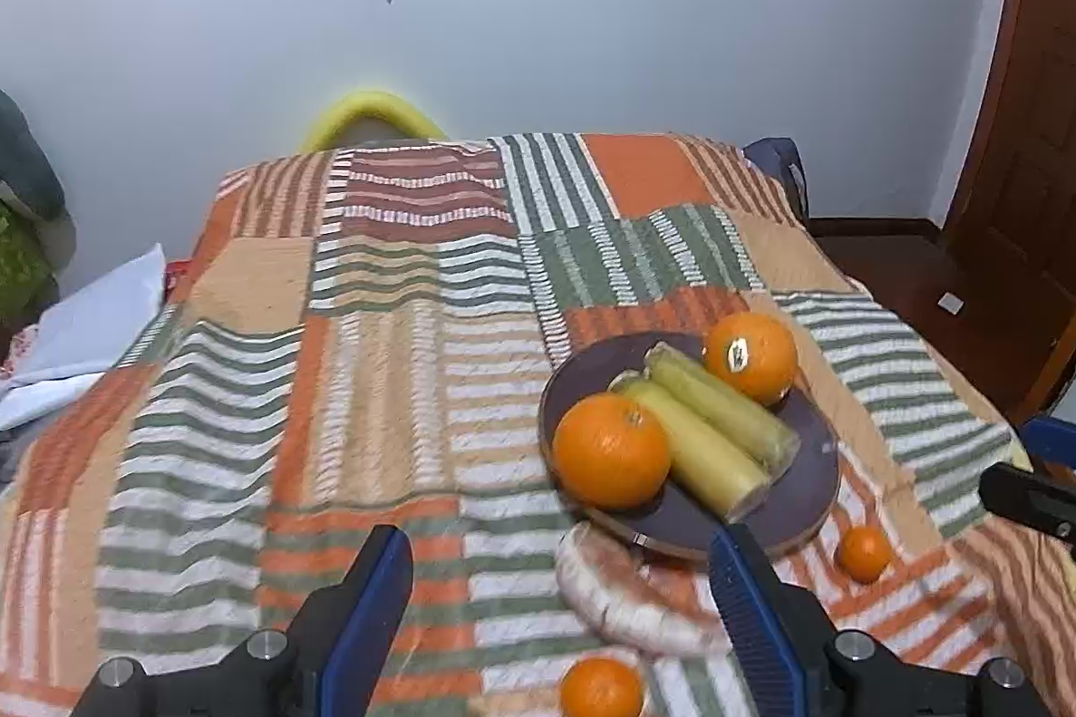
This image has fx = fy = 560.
teleop here, will the orange at (x=609, y=447) fit between the pads at 10 cm open? Format: JSON

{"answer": true}

The striped patchwork bedspread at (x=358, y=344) is how far from the camera, in centimetres? Format: JSON

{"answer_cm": 39.4}

Measure the straight-line distance from the striped patchwork bedspread at (x=358, y=344) to the orange at (x=609, y=447). [centimetres] Format: JSON

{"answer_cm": 22.2}

What's the distance from my viewpoint to the orange at (x=609, y=447), in centimetres? Format: JSON

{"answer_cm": 27.2}

